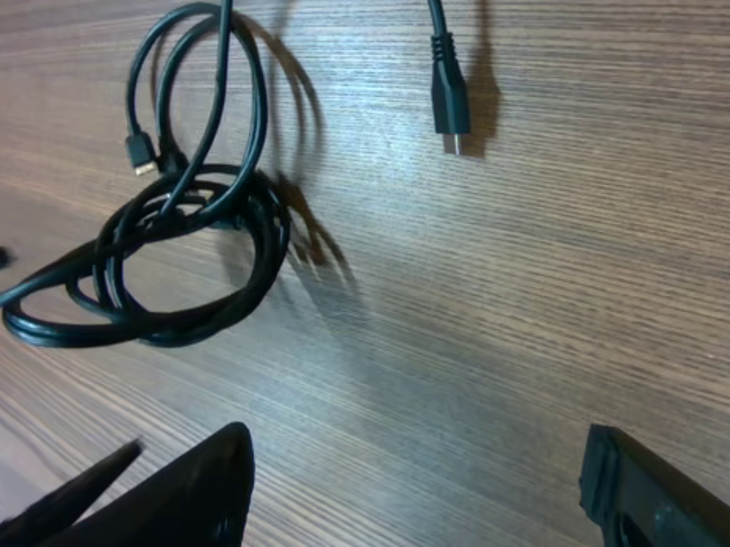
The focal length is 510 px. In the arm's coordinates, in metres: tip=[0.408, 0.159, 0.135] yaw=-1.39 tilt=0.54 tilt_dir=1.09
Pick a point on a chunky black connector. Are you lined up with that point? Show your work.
Chunky black connector: at (450, 97)
Spot straight below the gripper: (566, 311)
Error right in the image ≈ -0.048 m
Error up in the image ≈ 0.092 m
Image right, in the arm's axes = (cos(yaw), sin(yaw)) = (cos(-1.39), sin(-1.39)) = (0.180, -0.984)
Image up, in the arm's axes = (-sin(yaw), cos(yaw)) = (0.984, 0.180)
Move = error right · image right + error up · image up = -0.048 · (0.180, -0.984) + 0.092 · (0.984, 0.180) = (0.082, 0.064) m
New position = tip + move = (0.408, 0.159) + (0.082, 0.064) = (0.490, 0.223) m
Distance to move = √(0.082² + 0.064²) = 0.104 m
Lined up (within 0.02 m)? 0.104 ≥ 0.02, so no
